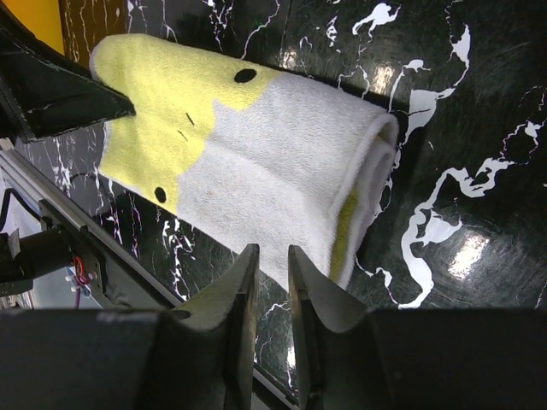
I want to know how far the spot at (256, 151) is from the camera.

21 centimeters

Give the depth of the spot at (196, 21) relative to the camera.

23 centimeters

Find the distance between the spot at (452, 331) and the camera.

3 centimeters

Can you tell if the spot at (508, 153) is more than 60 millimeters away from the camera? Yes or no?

Yes

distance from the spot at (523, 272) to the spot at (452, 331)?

16 centimeters

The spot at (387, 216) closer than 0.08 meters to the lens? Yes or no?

No

